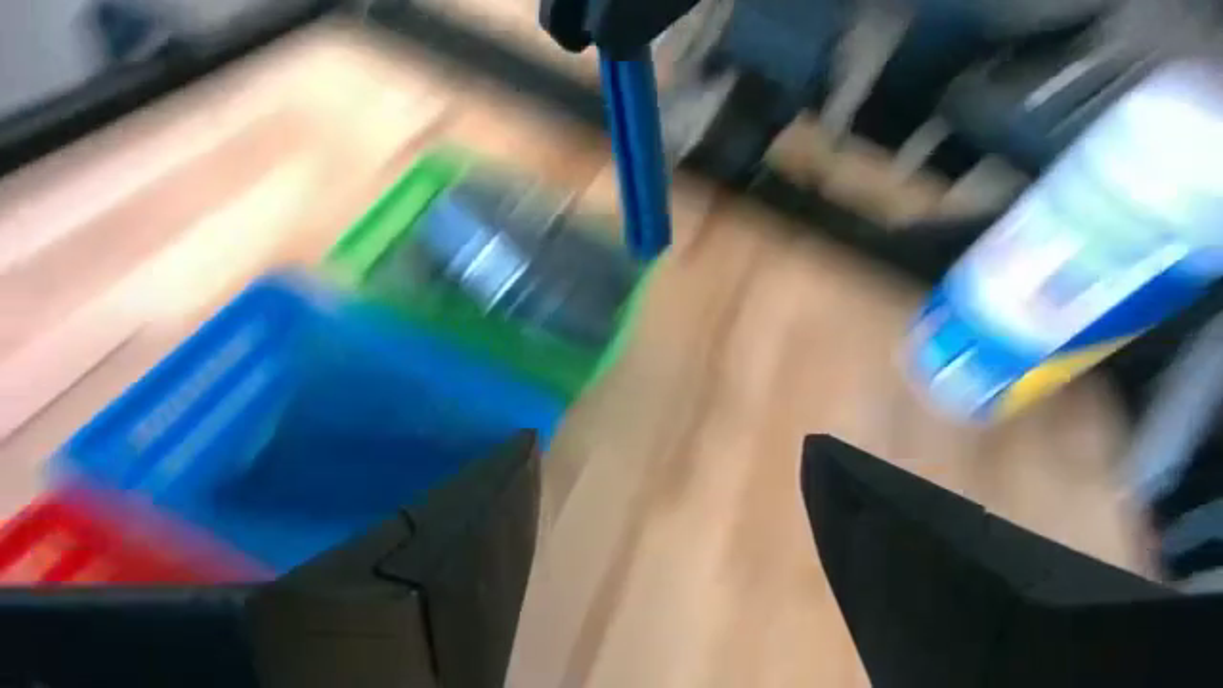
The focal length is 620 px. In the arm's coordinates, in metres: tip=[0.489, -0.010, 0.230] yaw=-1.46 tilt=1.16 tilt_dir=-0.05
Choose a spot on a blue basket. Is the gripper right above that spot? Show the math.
Blue basket: at (249, 413)
Where the gripper would land: below the image
Gap right in the image ≈ -0.132 m
Gap up in the image ≈ 0.125 m
Image right, in the arm's axes = (cos(yaw), sin(yaw)) = (cos(-1.46), sin(-1.46)) = (0.111, -0.994)
Image up, in the arm's axes = (-sin(yaw), cos(yaw)) = (0.994, 0.111)
Move = gap right × image right + gap up × image up = -0.132 × (0.111, -0.994) + 0.125 × (0.994, 0.111) = (0.110, 0.145) m
New position = tip + move = (0.489, -0.010) + (0.110, 0.145) = (0.599, 0.135) m
Length of the move = √(0.110² + 0.145²) = 0.182 m
Lined up (within 0.02 m)? 0.182 ≥ 0.02, so no
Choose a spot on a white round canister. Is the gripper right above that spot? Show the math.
White round canister: at (1080, 241)
Where the gripper would land: below the image
Gap right in the image ≈ 0.278 m
Gap up in the image ≈ 0.225 m
Image right, in the arm's axes = (cos(yaw), sin(yaw)) = (cos(-1.46), sin(-1.46)) = (0.111, -0.994)
Image up, in the arm's axes = (-sin(yaw), cos(yaw)) = (0.994, 0.111)
Move = gap right × image right + gap up × image up = 0.278 × (0.111, -0.994) + 0.225 × (0.994, 0.111) = (0.255, -0.251) m
New position = tip + move = (0.489, -0.010) + (0.255, -0.251) = (0.744, -0.261) m
Length of the move = √(0.255² + (-0.251)²) = 0.358 m
Lined up (within 0.02 m)? 0.358 ≥ 0.02, so no
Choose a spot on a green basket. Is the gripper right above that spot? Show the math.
Green basket: at (390, 218)
Where the gripper would land: below the image
Gap right in the image ≈ -0.096 m
Gap up in the image ≈ 0.238 m
Image right, in the arm's axes = (cos(yaw), sin(yaw)) = (cos(-1.46), sin(-1.46)) = (0.111, -0.994)
Image up, in the arm's axes = (-sin(yaw), cos(yaw)) = (0.994, 0.111)
Move = gap right × image right + gap up × image up = -0.096 × (0.111, -0.994) + 0.238 × (0.994, 0.111) = (0.226, 0.122) m
New position = tip + move = (0.489, -0.010) + (0.226, 0.122) = (0.715, 0.112) m
Length of the move = √(0.226² + 0.122²) = 0.257 m
Lined up (within 0.02 m)? 0.257 ≥ 0.02, so no
